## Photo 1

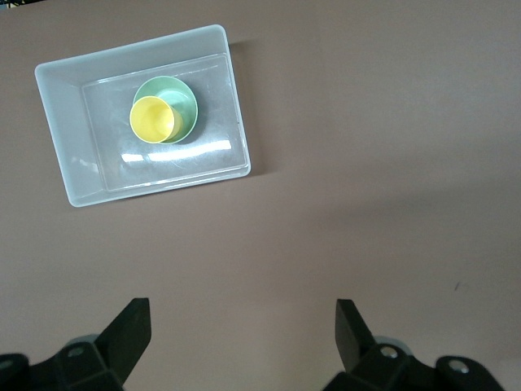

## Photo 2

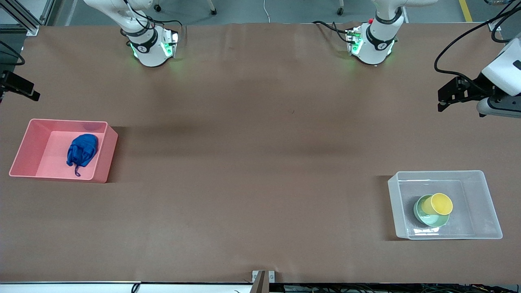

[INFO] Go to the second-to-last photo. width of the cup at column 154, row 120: 7.3 centimetres
